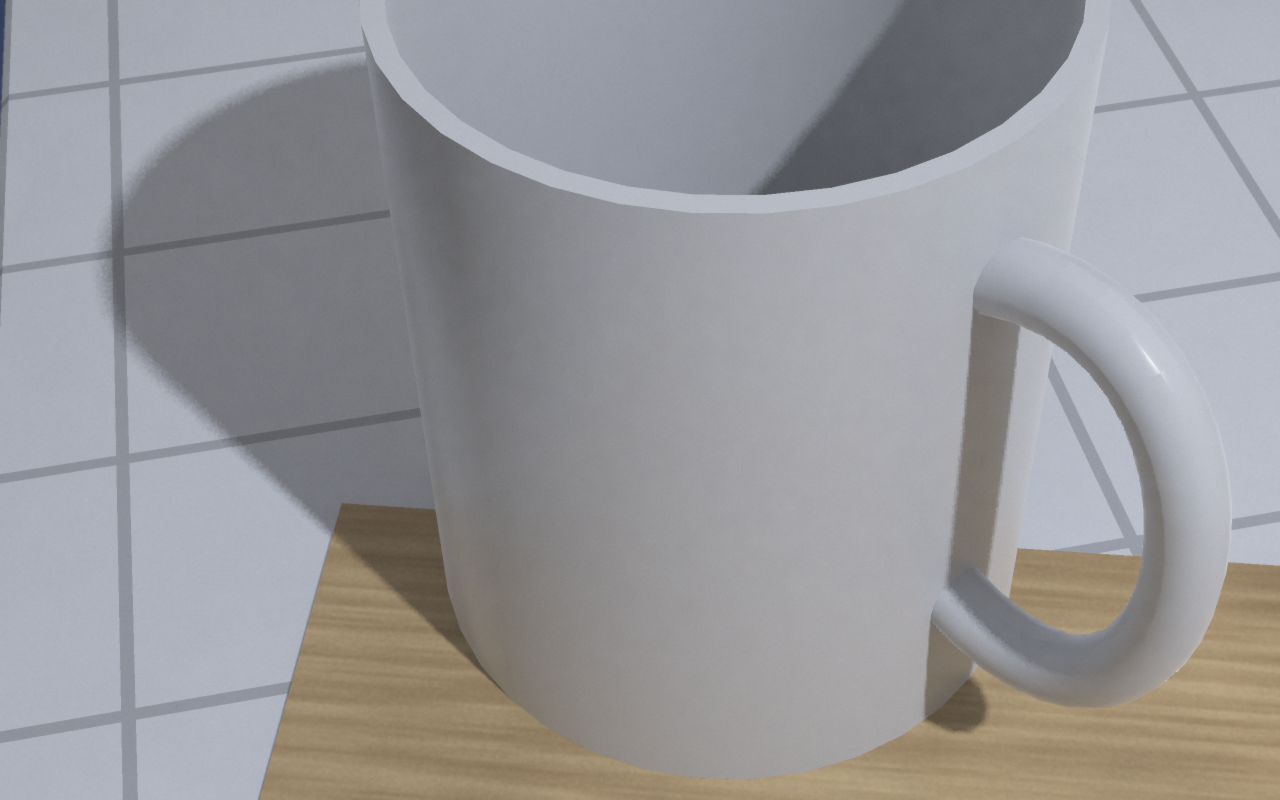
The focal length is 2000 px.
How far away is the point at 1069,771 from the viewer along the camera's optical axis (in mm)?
293

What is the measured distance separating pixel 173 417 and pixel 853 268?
16.5 cm

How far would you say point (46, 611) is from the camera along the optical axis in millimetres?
319

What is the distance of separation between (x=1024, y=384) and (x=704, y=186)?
0.272ft

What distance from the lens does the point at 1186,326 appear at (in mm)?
357

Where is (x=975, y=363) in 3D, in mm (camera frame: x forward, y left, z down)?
(245, -41, -4)

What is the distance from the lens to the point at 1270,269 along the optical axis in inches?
14.42

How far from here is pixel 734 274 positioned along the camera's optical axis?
0.22 m

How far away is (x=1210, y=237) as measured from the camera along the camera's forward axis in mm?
373

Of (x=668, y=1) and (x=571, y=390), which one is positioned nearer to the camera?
(x=571, y=390)

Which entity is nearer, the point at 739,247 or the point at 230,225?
the point at 739,247

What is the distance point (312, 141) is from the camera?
39.9cm

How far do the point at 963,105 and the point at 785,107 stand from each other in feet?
0.11

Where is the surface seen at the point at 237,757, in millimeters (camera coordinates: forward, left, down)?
(299, 60, 53)

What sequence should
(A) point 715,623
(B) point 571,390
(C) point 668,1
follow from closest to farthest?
(B) point 571,390 → (A) point 715,623 → (C) point 668,1

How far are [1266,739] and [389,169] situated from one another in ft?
0.51

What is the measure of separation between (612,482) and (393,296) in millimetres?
128

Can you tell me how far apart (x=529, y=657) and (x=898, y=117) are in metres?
0.10

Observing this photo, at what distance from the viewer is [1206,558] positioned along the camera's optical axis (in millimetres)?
232

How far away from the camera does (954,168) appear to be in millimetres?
218

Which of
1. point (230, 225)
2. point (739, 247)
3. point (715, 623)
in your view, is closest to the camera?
point (739, 247)

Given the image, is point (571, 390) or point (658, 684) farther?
point (658, 684)

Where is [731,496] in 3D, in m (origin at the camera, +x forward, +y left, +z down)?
(0.247, -0.011, 0.012)
